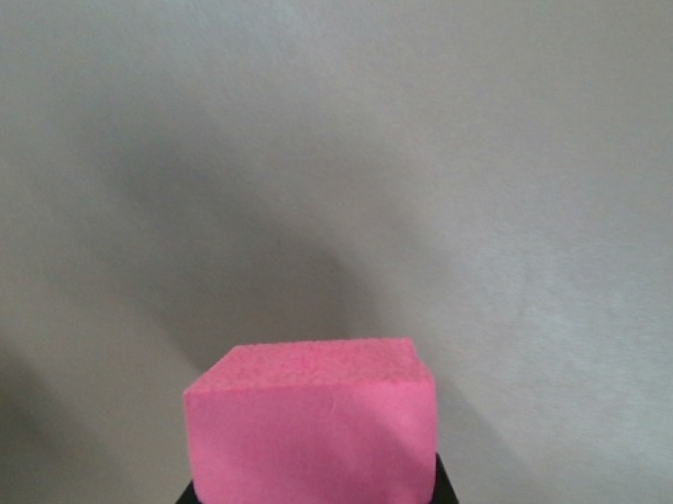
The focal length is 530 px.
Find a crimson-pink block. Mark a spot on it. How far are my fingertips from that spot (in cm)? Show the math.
Where the fingertips would meet: pixel (324, 473), depth ≈ 16.4 cm
Crimson-pink block: pixel (311, 434), depth ≈ 11.9 cm
Ahead = object depth - fingertip depth = 11.9 - 16.4 = -4.5 cm
Right of the fingertips ≈ 0.0 cm
Down from the fingertips ≈ -2.5 cm
Total distance = √(ahead² + right² + down²) = √((-4.5)² + 0.0² + (-2.5)²) = 5.1 cm
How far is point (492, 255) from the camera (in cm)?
23.1
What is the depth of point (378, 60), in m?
0.228
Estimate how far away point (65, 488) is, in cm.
26.0
